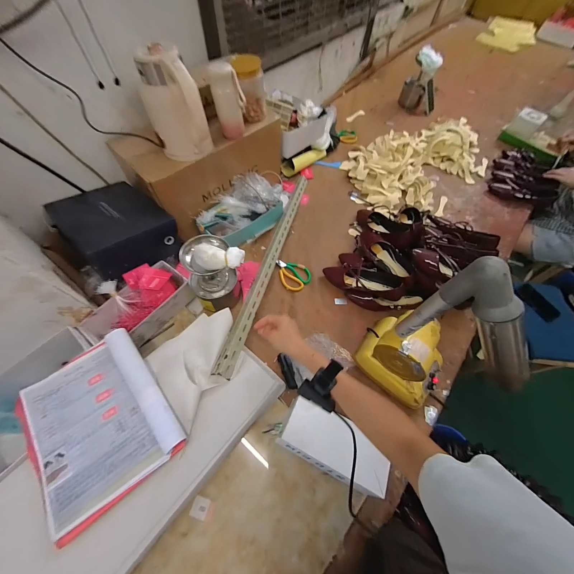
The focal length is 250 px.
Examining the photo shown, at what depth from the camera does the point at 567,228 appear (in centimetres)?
113.0

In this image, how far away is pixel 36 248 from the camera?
70.7 cm

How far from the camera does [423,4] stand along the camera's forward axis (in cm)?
175.9

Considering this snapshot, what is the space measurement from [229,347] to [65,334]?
1.377ft

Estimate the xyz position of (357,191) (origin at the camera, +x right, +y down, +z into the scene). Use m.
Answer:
(0.310, -0.420, 1.109)

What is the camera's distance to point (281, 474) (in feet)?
1.975

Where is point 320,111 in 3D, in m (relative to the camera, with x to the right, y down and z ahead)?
(0.135, -0.707, 1.014)

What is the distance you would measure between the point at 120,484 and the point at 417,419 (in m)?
0.715

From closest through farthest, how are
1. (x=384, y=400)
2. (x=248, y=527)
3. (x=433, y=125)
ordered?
(x=384, y=400) → (x=248, y=527) → (x=433, y=125)

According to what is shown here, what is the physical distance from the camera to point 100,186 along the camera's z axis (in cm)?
82.7

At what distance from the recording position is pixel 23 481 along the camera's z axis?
489mm

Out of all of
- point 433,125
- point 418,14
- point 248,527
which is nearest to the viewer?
point 248,527

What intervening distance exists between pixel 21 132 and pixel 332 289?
0.940 meters

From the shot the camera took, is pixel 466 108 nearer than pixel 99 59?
No

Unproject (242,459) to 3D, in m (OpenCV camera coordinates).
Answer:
(-0.108, 0.418, 0.610)

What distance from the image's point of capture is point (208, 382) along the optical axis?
57.5 cm

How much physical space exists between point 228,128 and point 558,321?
4.750 ft

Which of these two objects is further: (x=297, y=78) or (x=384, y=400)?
(x=297, y=78)

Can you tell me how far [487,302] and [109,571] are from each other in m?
0.770

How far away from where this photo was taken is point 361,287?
0.807m

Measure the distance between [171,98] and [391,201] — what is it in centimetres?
86.5

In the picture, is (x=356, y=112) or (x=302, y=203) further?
(x=356, y=112)

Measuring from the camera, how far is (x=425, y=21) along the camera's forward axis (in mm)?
1899
